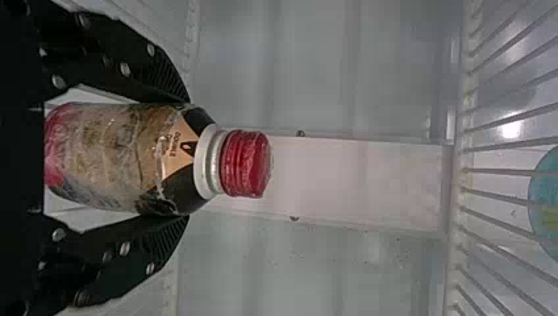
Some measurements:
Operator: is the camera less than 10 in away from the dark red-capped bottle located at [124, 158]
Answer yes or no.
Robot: Yes.
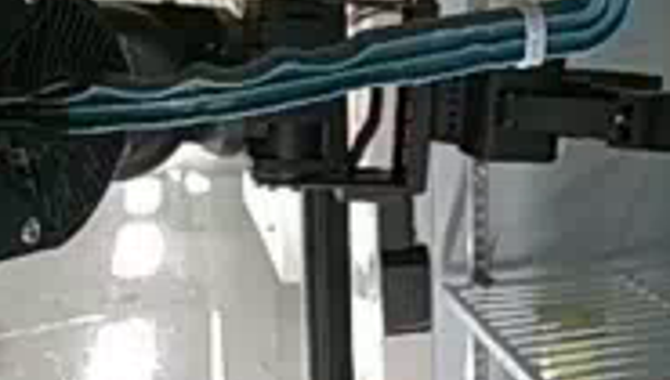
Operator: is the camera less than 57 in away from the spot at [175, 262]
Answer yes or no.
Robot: Yes.
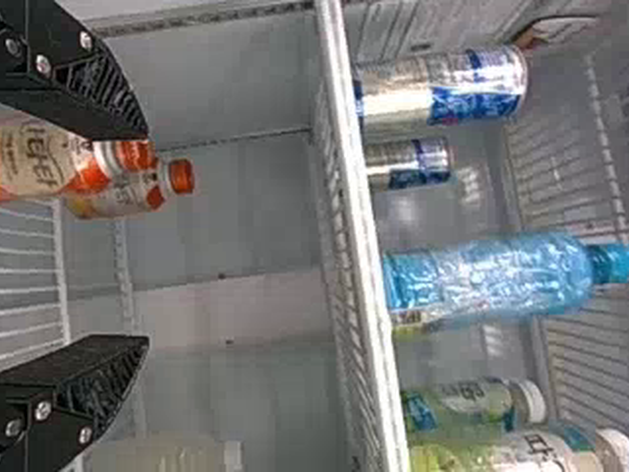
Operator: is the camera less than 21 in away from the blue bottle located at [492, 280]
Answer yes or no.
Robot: Yes.
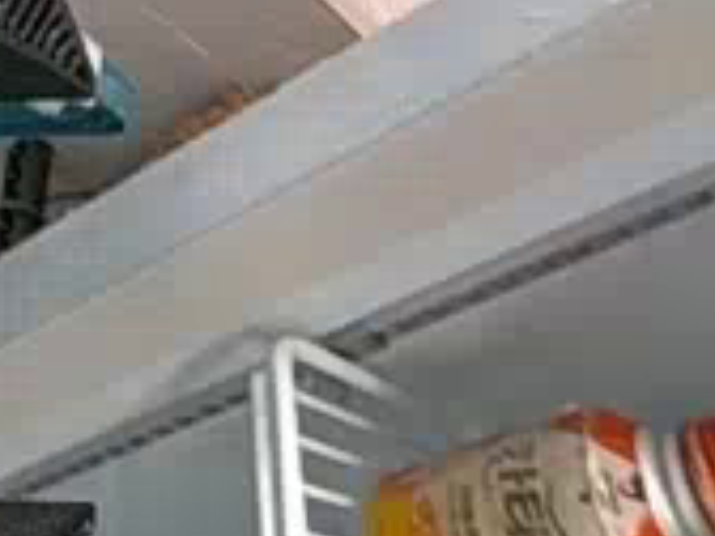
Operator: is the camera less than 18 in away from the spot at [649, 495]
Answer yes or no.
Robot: Yes.
